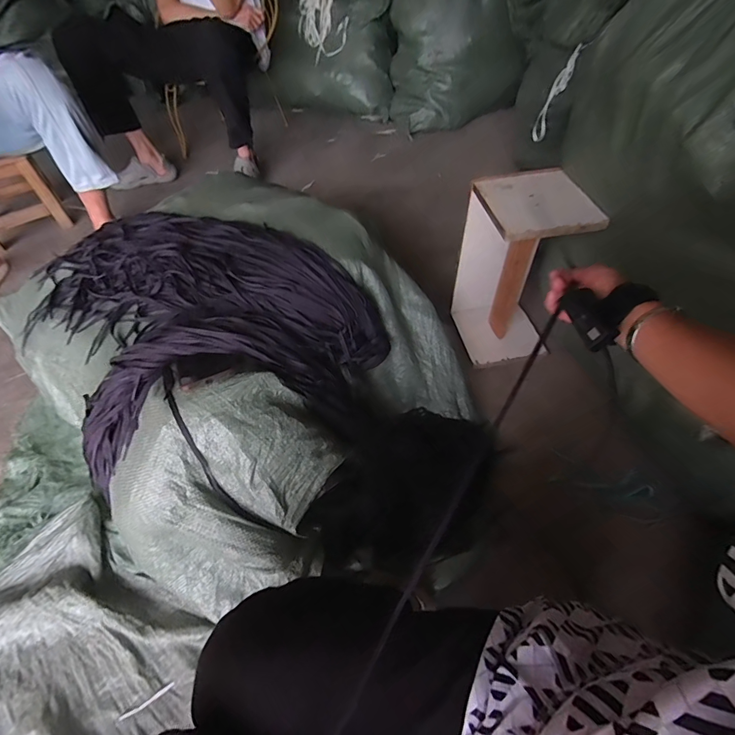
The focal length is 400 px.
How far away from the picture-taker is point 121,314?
0.764m

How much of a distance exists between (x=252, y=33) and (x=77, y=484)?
190.9 centimetres

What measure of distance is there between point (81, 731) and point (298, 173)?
2.180m

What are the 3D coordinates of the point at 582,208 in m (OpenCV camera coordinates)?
(0.455, -0.336, 0.844)

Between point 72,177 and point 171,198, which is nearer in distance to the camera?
point 171,198

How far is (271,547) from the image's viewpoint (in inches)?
22.83

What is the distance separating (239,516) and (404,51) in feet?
7.645

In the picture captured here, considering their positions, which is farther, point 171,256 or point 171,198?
point 171,198

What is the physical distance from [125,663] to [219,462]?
436 mm

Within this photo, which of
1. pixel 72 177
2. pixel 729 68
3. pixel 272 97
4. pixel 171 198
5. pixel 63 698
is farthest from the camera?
pixel 272 97

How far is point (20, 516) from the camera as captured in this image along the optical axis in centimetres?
82.9

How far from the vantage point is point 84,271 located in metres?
0.801

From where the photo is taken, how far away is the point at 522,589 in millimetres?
751

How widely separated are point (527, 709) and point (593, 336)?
344mm

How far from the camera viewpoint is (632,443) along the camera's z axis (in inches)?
35.79

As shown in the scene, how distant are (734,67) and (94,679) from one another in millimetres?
1337

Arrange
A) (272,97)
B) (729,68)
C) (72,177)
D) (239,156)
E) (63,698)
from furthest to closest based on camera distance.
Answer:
(272,97)
(239,156)
(72,177)
(63,698)
(729,68)

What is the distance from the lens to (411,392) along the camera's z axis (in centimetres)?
93.8

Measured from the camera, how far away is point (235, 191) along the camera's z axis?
0.993 m

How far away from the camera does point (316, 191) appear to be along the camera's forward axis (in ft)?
7.048

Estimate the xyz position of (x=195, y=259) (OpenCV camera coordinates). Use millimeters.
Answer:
(-331, -207, 766)

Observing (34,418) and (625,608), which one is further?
(34,418)

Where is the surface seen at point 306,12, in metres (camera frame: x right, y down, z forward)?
(-0.306, -1.786, 2.012)
